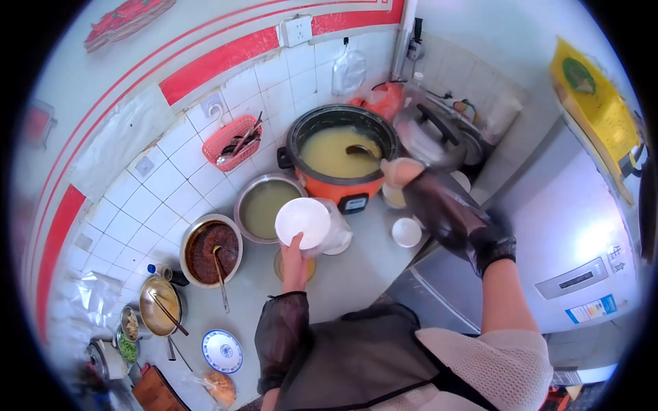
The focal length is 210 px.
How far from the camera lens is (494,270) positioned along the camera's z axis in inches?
9.83

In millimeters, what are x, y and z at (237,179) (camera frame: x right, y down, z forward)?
(-352, -114, 699)

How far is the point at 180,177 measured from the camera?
1.656ft

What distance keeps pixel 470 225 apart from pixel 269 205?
0.663 metres

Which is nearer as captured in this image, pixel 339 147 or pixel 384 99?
pixel 339 147

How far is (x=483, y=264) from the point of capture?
296 mm

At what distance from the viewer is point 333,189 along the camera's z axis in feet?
2.184

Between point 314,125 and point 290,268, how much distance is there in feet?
1.843

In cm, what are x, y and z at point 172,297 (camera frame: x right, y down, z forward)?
(-65.5, 35.1, 60.1)

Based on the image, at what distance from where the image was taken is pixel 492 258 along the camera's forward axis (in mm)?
275

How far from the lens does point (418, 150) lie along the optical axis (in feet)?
2.537

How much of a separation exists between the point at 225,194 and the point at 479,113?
108.5cm

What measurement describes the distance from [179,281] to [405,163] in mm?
876

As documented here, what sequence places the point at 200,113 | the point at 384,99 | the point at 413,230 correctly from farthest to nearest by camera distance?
the point at 384,99, the point at 413,230, the point at 200,113

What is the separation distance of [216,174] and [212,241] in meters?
0.238

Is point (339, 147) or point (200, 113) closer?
point (200, 113)

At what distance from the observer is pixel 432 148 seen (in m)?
0.744

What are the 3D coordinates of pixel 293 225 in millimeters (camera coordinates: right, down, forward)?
(-101, 37, 510)

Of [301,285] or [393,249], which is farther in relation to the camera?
[393,249]

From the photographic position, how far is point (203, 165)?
550 millimetres

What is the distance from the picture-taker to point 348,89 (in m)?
0.728

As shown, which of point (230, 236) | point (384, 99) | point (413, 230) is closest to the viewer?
point (230, 236)

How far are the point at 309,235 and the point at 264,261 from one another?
32.9cm
